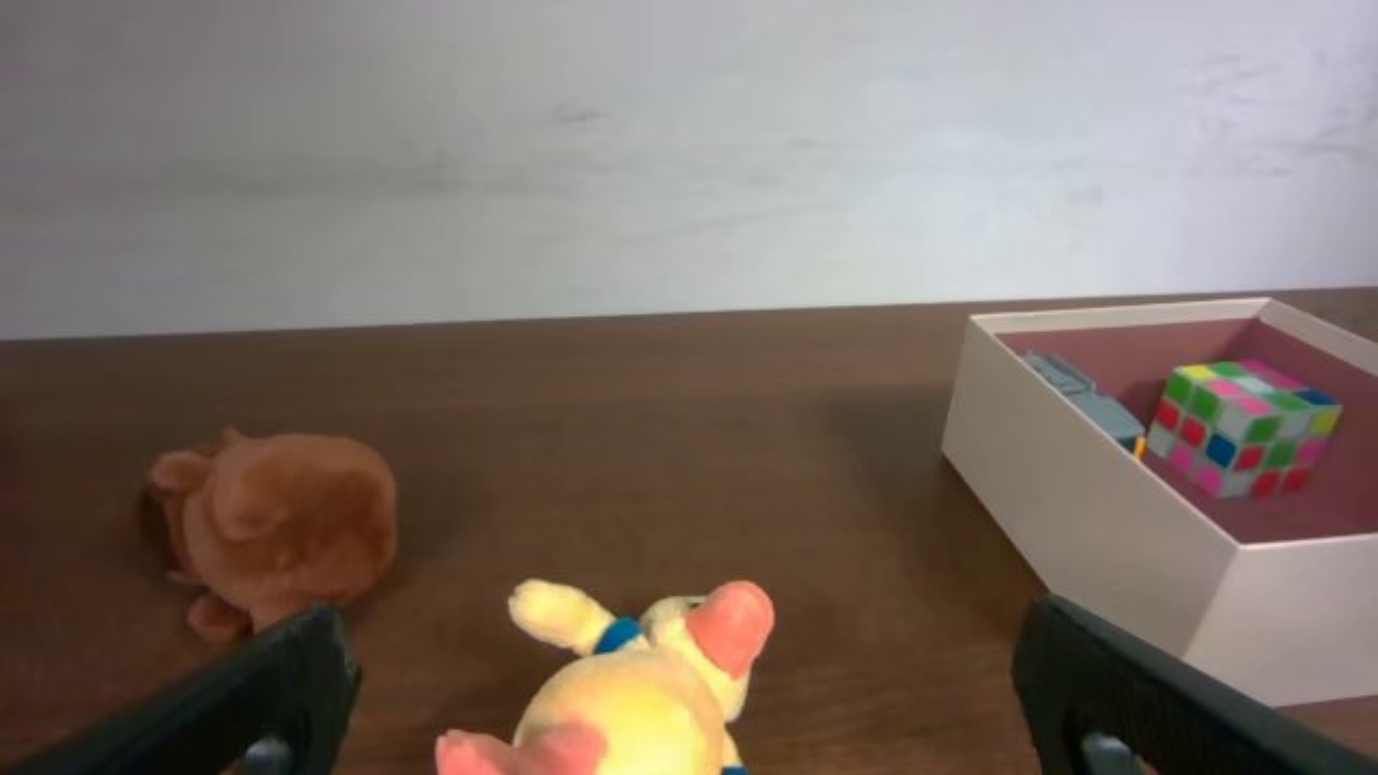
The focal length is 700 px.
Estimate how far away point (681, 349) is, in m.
0.552
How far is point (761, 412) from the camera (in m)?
0.472
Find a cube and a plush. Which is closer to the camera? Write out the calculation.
Cube: at (1245, 423), depth ~ 36.2 cm
Plush: at (629, 713), depth ~ 20.4 cm
Compare the depths: 20.4 < 36.2
Answer: plush
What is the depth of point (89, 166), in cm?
50.9
